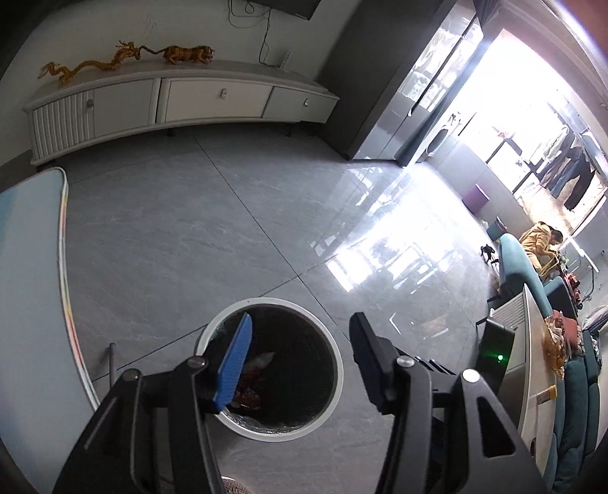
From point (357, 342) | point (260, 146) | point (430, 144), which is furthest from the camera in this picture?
point (430, 144)

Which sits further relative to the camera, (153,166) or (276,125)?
(276,125)

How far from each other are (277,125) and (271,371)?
1.569m

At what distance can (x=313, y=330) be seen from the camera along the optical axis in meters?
0.418

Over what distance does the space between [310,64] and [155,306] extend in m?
1.781

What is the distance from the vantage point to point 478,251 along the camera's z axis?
6.316 feet

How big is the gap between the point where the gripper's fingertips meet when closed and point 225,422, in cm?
25.7

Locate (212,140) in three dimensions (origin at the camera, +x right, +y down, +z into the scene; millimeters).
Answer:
(-477, -626, 1087)

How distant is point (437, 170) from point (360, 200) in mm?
2730

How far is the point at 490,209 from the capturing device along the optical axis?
262.5cm

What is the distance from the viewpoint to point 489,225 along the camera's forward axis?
106.97 inches

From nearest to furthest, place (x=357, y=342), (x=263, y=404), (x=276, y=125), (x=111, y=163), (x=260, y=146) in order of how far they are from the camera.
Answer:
1. (x=357, y=342)
2. (x=263, y=404)
3. (x=111, y=163)
4. (x=260, y=146)
5. (x=276, y=125)

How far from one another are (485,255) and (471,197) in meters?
1.153

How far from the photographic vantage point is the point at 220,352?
8.3 centimetres

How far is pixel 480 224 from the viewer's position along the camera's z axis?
2681 mm

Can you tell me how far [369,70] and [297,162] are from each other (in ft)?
2.810

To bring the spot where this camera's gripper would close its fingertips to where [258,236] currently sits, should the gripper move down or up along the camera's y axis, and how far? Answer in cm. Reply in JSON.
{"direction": "up", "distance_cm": 10.8}

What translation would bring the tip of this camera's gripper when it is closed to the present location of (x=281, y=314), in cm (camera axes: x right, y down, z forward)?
(-3.6, 7.2, 29.2)

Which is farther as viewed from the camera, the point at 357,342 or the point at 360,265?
the point at 360,265

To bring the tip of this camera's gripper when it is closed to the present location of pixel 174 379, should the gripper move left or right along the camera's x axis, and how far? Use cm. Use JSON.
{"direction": "left", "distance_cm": 4.3}

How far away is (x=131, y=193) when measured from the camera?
2.295ft

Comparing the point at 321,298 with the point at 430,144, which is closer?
the point at 321,298

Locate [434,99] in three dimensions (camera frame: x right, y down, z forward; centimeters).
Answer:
(117.2, -137.1, 144.3)

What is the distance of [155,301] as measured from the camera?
1.801 feet

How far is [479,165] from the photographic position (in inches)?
100.01

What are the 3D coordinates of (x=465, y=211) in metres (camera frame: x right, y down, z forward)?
(2.232, -0.608, 2.556)

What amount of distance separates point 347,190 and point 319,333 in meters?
1.070
